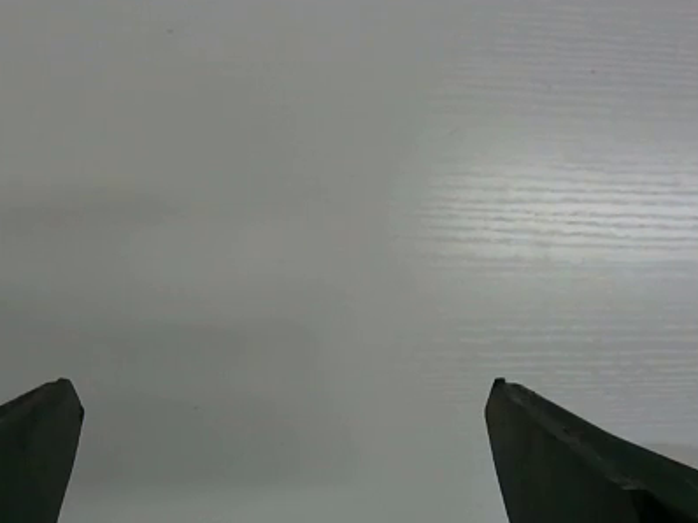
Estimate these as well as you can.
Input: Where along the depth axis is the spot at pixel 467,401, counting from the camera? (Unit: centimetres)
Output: 29.7cm
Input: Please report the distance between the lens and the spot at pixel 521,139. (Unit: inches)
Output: 11.6in
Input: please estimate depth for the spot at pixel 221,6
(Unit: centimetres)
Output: 28.7cm
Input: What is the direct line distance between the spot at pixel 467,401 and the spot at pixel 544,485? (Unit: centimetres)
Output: 18.3cm
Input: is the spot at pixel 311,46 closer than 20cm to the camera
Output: No
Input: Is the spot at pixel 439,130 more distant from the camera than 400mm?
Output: No
